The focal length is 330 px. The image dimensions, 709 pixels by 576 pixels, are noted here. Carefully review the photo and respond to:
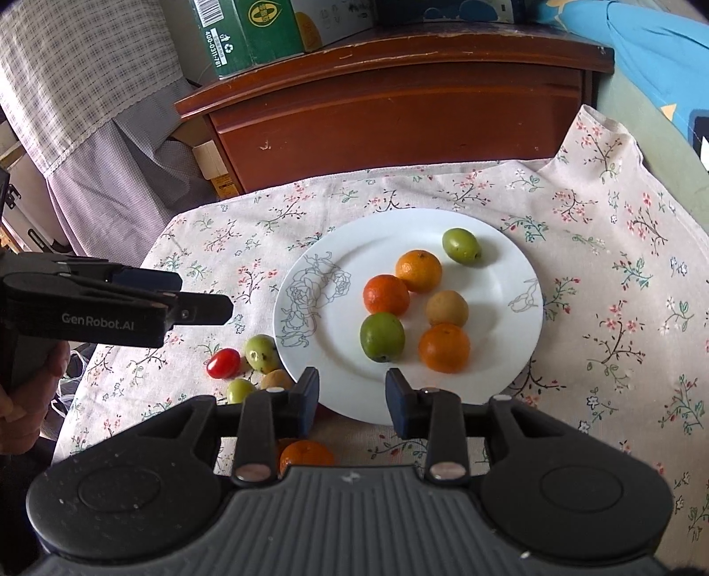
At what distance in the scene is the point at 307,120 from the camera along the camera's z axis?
33.1 cm

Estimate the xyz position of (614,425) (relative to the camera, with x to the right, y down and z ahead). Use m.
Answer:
(0.169, 0.082, 0.149)

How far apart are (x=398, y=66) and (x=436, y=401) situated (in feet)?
1.027

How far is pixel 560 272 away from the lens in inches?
9.39

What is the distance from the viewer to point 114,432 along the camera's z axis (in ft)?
0.772

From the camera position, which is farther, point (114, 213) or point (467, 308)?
point (114, 213)

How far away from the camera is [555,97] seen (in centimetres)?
25.0

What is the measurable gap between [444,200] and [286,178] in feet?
0.678

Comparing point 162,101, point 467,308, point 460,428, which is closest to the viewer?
point 460,428

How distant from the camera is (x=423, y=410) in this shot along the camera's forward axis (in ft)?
0.307

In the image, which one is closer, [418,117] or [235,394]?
[235,394]

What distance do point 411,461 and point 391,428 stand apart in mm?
25

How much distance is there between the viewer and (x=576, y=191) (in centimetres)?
28.6

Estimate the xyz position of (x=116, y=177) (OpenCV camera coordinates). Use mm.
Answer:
(-430, -222, 466)

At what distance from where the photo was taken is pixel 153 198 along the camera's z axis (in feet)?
1.669

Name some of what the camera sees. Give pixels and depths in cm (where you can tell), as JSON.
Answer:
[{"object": "small red tomato", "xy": [223, 363], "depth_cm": 24.3}, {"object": "spotted green fruit", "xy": [262, 354], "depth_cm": 22.9}, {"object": "green cardboard box", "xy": [248, 31], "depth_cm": 24.1}, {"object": "drawn rose", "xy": [525, 297], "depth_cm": 21.8}, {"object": "smaller green fruit", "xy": [240, 390]}, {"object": "loose orange", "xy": [305, 455], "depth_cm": 17.1}]

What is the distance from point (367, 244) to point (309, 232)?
0.253 ft

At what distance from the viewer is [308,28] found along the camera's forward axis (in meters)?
0.249
